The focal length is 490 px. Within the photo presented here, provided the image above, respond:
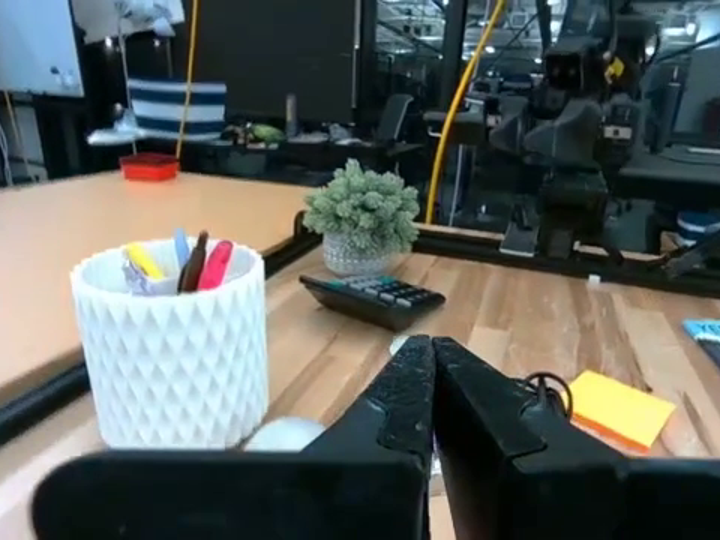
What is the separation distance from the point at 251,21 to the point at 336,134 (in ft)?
3.147

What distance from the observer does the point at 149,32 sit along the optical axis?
10.834ft

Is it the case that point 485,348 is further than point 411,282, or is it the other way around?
point 411,282

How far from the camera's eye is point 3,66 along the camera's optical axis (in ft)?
12.039

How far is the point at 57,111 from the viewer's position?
3896mm

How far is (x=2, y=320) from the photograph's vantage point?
50.6 cm

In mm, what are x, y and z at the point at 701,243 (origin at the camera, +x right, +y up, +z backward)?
(471, 36, -652)

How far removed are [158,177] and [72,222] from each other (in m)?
0.439

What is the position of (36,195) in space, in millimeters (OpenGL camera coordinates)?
(-695, 159, -1057)

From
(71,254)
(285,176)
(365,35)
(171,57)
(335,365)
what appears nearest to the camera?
(335,365)

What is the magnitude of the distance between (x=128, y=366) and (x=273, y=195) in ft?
3.033

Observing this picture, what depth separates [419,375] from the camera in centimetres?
8.2

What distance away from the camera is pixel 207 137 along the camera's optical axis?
2.524 metres

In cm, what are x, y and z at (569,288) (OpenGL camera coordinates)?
(28.8, -2.6, -65.7)

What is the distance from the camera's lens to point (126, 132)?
8.462 feet

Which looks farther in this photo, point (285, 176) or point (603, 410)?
point (285, 176)

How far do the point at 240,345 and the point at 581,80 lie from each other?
1.418 feet

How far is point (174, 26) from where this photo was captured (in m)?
3.232

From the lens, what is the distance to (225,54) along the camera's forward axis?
2.945 metres

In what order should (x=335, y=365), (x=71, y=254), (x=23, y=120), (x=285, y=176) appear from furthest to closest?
(x=23, y=120) > (x=285, y=176) > (x=71, y=254) > (x=335, y=365)

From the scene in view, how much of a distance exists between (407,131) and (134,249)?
2733 mm

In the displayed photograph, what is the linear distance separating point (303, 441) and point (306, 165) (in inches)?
89.60

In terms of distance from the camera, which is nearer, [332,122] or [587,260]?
[587,260]
